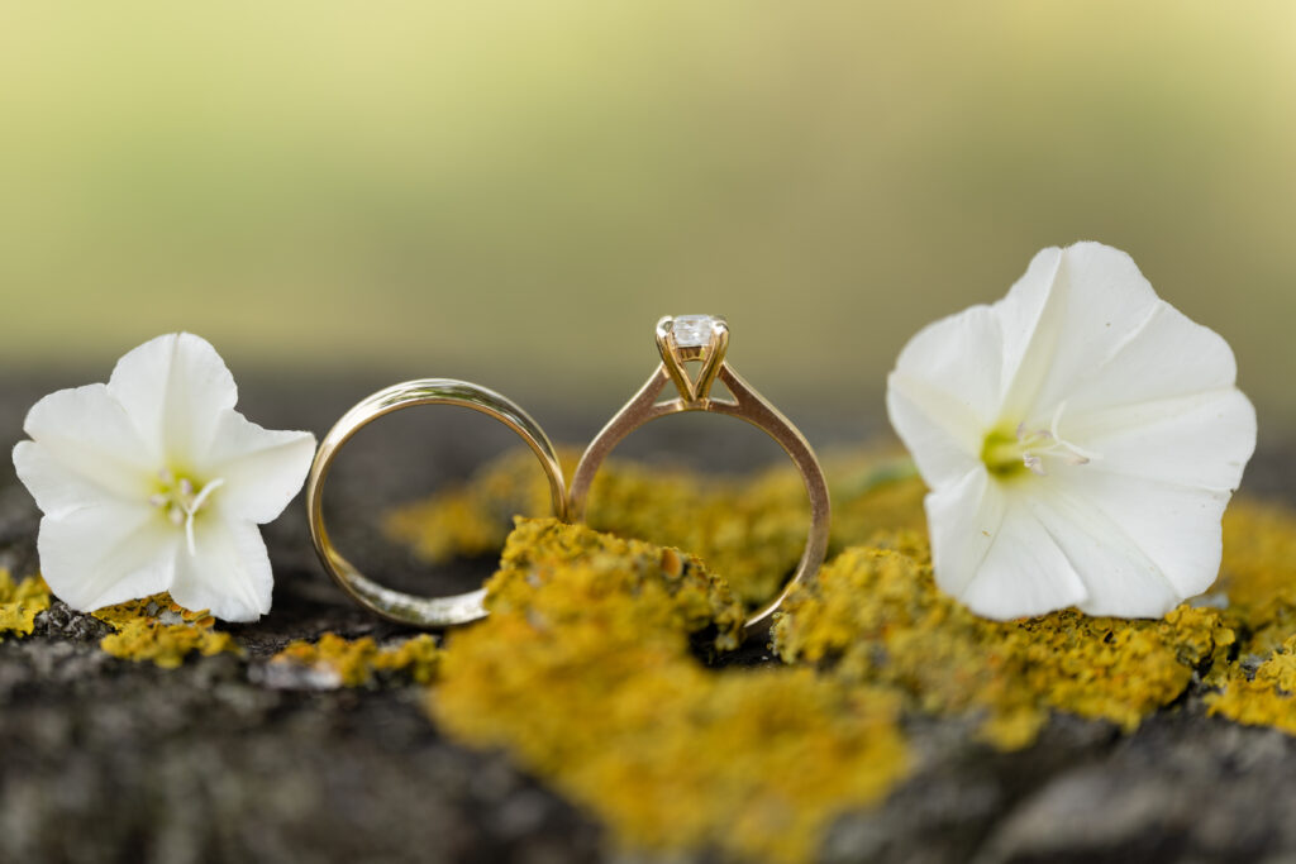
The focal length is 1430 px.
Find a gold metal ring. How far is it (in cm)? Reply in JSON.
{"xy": [697, 397], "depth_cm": 11.9}
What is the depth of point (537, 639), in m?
0.101
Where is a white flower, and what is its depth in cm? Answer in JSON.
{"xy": [1073, 443], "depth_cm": 11.4}
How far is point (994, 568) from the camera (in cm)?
10.7
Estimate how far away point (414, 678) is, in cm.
10.8
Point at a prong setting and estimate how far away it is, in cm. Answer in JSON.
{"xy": [692, 348], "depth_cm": 11.6}
